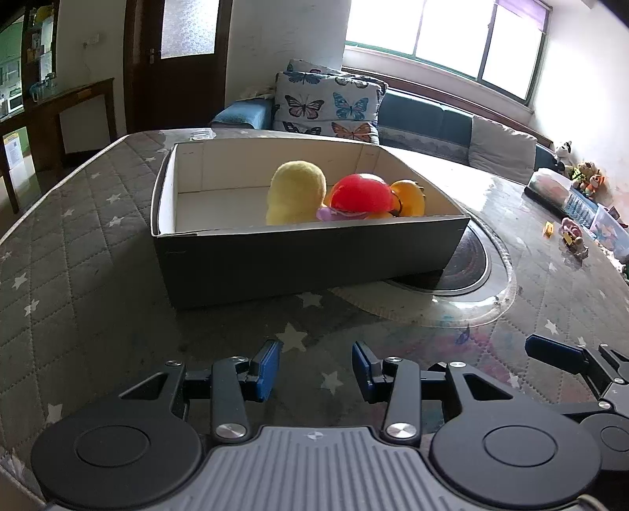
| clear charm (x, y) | No clear charm visible |
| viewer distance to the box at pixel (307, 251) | 209 mm |
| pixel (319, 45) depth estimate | 1496 mm |
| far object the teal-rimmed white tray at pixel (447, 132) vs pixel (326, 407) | No teal-rimmed white tray visible |
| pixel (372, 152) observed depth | 381 mm |
